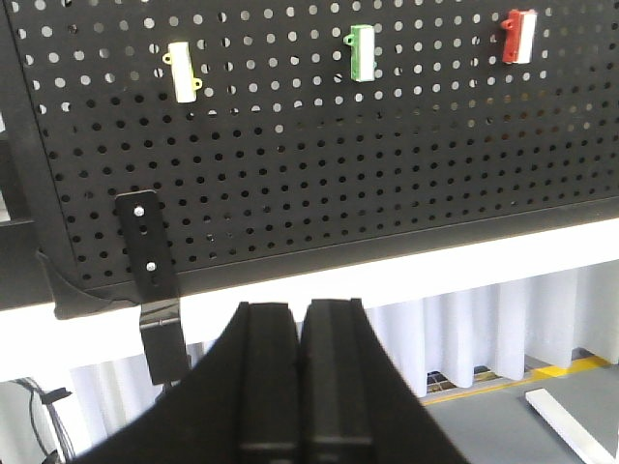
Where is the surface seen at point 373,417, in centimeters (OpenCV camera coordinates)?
(1.2, 3.2, 7.4)

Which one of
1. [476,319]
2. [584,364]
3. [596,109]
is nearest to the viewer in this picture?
[596,109]

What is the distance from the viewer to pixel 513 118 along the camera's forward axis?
0.398m

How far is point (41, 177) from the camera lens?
336mm

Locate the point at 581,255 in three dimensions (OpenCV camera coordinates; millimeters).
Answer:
(258, 41, 438)

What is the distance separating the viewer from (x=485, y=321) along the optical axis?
1.402 m

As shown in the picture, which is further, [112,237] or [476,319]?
[476,319]

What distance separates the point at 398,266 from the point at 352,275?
0.141 ft

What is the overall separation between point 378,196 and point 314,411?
329 millimetres

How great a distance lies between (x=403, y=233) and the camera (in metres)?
0.416

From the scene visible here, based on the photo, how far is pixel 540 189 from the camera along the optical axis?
0.429 meters

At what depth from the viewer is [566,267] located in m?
0.431

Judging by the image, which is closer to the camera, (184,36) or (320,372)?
(320,372)

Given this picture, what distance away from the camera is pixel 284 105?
1.164 feet

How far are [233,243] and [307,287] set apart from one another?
7.2 centimetres

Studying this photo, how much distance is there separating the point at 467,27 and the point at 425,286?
8.23 inches

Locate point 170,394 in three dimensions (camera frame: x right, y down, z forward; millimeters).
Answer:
(-21, 30, 77)

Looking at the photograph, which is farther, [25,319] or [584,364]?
[584,364]

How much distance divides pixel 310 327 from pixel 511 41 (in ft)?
1.141

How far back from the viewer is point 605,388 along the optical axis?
1391 millimetres

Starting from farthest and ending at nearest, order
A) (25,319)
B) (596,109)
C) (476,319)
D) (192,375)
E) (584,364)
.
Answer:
(584,364)
(476,319)
(596,109)
(25,319)
(192,375)

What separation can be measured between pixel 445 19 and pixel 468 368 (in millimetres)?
1269

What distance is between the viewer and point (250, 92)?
0.346 m
